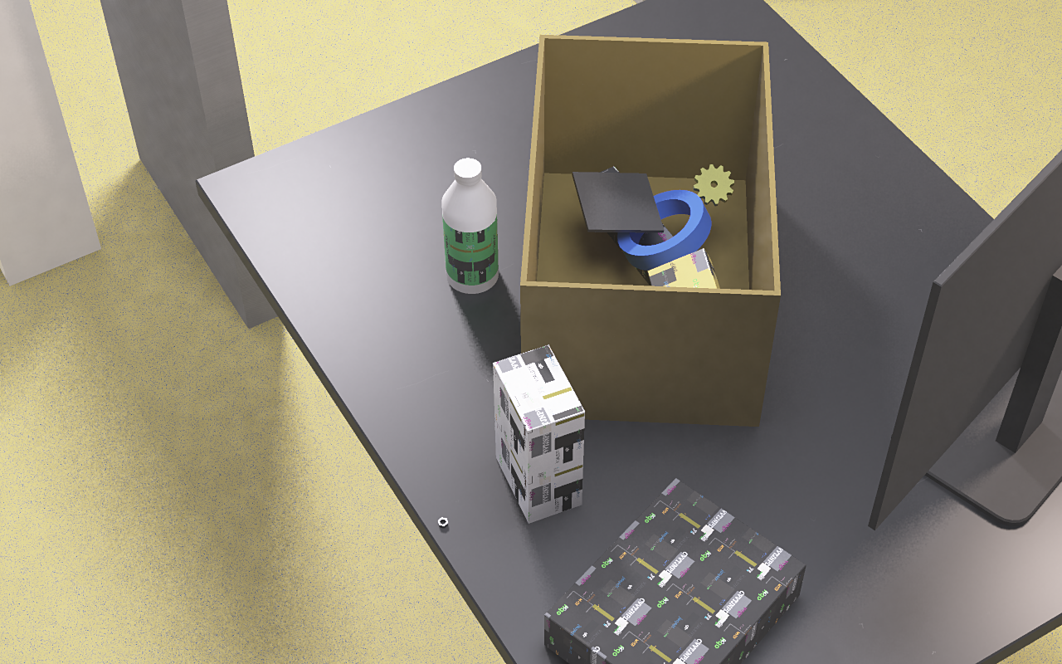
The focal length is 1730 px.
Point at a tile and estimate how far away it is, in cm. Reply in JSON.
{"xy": [617, 202], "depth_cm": 197.8}
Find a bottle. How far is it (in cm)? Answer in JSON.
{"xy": [470, 230], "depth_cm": 192.8}
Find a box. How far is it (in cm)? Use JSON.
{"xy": [538, 433], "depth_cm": 169.3}
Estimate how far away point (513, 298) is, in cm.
200.8
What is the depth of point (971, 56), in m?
3.597
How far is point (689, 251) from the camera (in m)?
1.934
